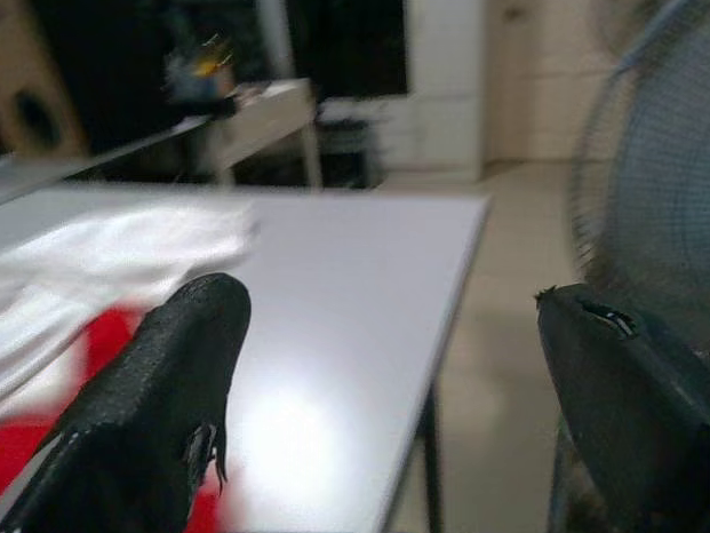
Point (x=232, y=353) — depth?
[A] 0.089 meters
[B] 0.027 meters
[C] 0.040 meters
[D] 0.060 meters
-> A
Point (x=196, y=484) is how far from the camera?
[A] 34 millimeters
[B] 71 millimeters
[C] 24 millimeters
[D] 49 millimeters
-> B
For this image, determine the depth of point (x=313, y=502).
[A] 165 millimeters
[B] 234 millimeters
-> B
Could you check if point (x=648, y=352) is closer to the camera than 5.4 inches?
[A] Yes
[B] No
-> A
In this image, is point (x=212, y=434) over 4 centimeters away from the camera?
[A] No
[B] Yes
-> B
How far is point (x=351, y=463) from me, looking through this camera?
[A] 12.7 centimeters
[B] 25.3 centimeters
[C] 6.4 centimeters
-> B
